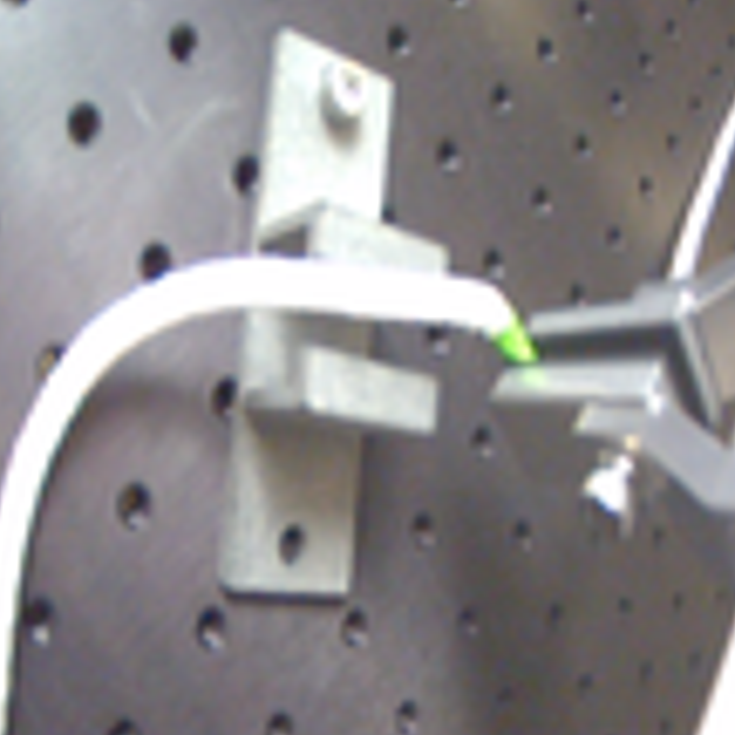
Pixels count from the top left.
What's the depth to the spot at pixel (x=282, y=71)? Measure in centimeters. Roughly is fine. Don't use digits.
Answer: Fourteen centimetres
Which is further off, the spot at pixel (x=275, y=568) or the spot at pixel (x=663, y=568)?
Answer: The spot at pixel (x=663, y=568)
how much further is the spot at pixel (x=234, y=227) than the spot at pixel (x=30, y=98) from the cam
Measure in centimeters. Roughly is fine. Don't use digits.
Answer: Two centimetres
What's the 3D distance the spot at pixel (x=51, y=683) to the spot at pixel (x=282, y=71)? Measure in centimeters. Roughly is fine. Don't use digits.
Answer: Ten centimetres
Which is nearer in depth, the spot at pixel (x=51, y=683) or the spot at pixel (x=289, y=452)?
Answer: The spot at pixel (x=51, y=683)
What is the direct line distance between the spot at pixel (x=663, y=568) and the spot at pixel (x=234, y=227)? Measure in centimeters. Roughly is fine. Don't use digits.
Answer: Seventeen centimetres
